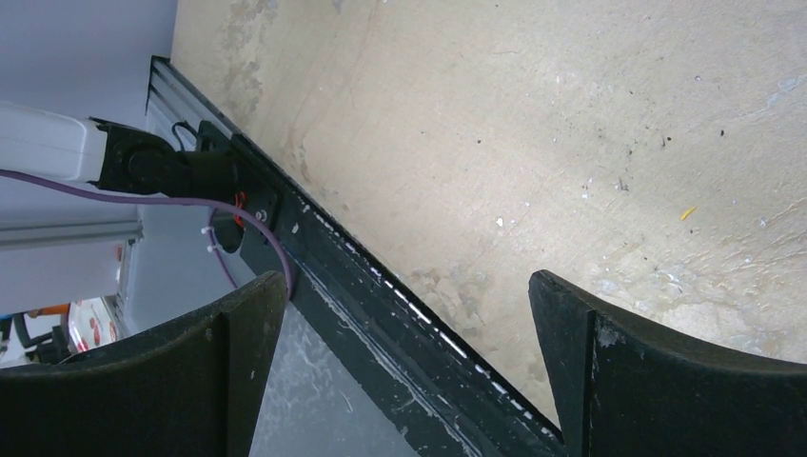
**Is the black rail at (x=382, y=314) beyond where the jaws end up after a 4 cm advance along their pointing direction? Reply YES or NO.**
YES

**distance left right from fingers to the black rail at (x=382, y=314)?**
left 2.5 cm

